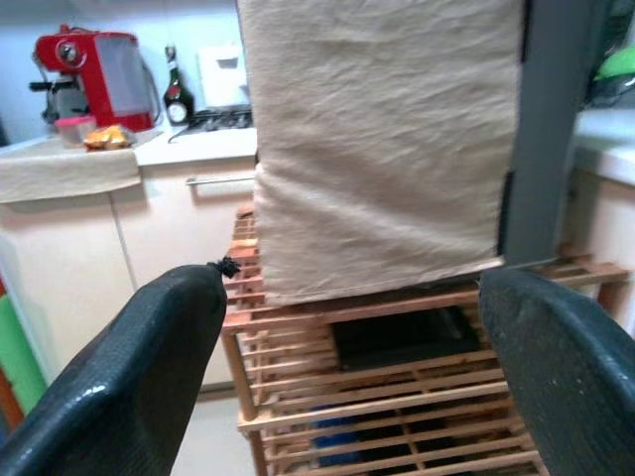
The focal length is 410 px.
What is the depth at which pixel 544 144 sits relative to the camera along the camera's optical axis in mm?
497

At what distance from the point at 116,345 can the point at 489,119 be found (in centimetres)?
48.3

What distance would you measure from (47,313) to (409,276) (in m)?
0.957

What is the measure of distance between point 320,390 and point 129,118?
37.10 inches

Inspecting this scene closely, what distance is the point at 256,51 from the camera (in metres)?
0.413

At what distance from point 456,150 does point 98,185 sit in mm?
768

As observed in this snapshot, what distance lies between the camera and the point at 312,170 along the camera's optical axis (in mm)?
461

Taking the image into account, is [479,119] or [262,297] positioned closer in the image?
[479,119]

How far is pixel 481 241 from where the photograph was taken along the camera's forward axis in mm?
533

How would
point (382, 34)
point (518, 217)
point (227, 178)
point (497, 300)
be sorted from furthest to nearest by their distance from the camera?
point (227, 178) → point (518, 217) → point (382, 34) → point (497, 300)

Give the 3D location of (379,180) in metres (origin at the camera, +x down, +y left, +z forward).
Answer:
(-0.066, -0.068, 0.474)

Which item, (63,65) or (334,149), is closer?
(334,149)

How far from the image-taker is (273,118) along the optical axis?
1.440 feet

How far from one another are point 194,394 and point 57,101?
1.371 m

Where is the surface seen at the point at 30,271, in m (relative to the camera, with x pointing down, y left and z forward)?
(0.081, 0.705, 0.969)

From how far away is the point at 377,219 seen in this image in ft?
1.619

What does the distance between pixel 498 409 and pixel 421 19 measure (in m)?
0.759

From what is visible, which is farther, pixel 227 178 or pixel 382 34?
pixel 227 178

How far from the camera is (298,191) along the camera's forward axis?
0.470 m

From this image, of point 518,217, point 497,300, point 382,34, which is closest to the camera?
point 497,300

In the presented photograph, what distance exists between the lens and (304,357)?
80.6 centimetres

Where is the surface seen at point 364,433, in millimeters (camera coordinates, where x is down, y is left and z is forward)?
(410, -89, 840)

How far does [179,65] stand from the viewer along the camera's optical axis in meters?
1.308
